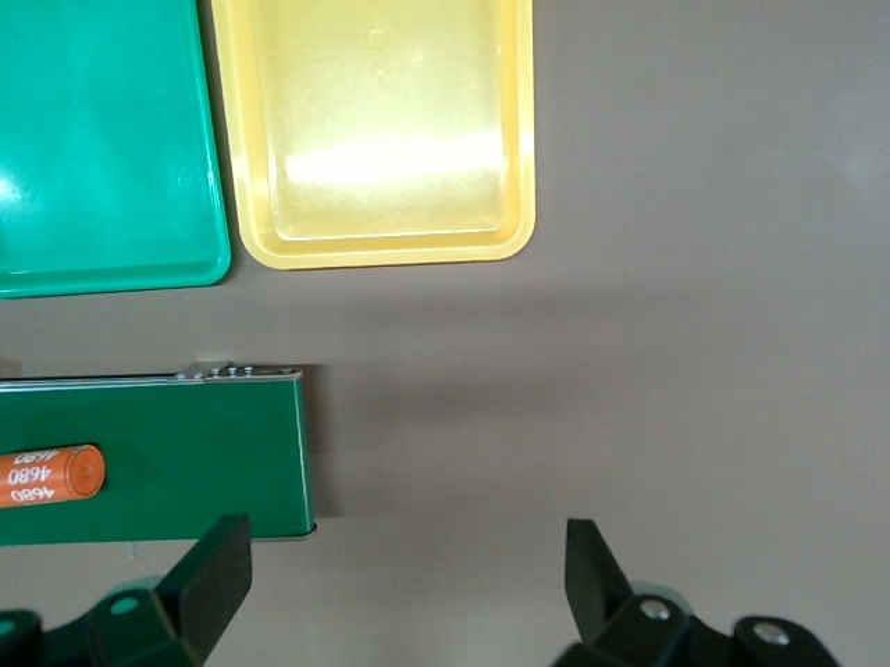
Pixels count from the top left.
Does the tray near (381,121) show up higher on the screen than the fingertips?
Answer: yes
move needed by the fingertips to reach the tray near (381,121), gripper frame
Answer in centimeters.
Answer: 4.7cm to the left / 21.5cm up / 35.1cm forward
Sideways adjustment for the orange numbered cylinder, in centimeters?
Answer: 30.7cm to the left
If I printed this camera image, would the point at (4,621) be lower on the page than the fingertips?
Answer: yes
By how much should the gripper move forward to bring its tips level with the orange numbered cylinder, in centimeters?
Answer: ~27.7cm
